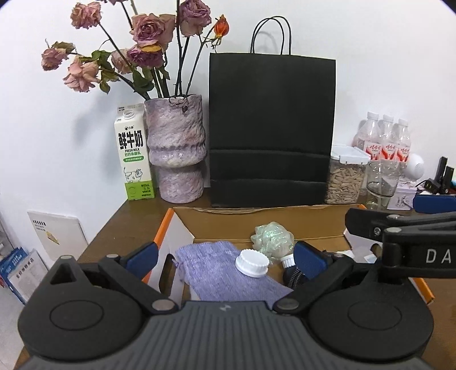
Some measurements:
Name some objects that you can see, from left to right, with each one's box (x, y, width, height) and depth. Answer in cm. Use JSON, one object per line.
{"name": "dried pink rose", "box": [63, 56, 37, 36], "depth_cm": 27.0}
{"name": "dried pink rose", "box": [111, 49, 21, 25], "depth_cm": 36.9}
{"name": "milk carton", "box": [114, 103, 40, 97], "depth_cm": 44.3}
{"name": "dried pink rose", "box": [127, 46, 37, 22], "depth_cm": 27.7}
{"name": "dried pink rose", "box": [130, 13, 45, 37], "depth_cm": 24.3}
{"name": "purple ceramic vase", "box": [145, 95, 62, 109], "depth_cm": 41.2}
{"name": "purple cloth", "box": [175, 241, 117, 67], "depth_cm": 23.7}
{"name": "dried pink rose", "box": [179, 0, 33, 37], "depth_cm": 25.4}
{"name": "black paper bag", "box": [209, 18, 127, 189], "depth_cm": 39.7}
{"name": "white plastic cap", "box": [235, 249, 34, 29], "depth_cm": 23.9}
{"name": "crumpled clear plastic bag", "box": [251, 221, 43, 43], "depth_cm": 29.7}
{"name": "white plastic cap", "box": [280, 254, 15, 15], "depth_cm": 28.0}
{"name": "clear plastic food container", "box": [325, 145, 45, 59], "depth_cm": 42.3}
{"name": "clear plastic bottle", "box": [356, 112, 26, 48], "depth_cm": 44.3}
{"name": "white plastic cap", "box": [367, 111, 12, 10], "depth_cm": 42.4}
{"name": "clear plastic bottle", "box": [378, 115, 20, 45], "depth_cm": 44.9}

